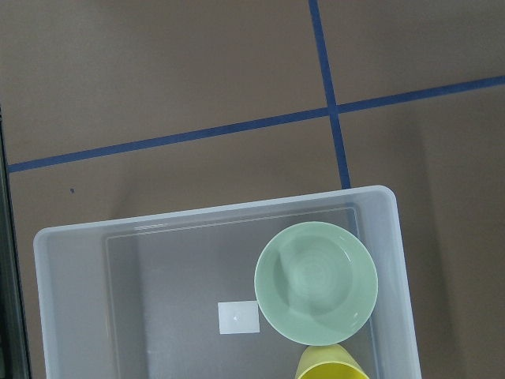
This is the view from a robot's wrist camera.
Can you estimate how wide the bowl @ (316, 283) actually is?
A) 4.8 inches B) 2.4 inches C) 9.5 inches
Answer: A
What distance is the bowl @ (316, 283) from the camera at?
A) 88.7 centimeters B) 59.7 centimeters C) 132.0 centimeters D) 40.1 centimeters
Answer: D
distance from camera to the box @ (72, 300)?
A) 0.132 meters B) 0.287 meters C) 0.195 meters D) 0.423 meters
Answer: D
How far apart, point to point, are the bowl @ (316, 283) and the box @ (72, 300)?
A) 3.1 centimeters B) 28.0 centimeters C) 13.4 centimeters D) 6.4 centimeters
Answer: B
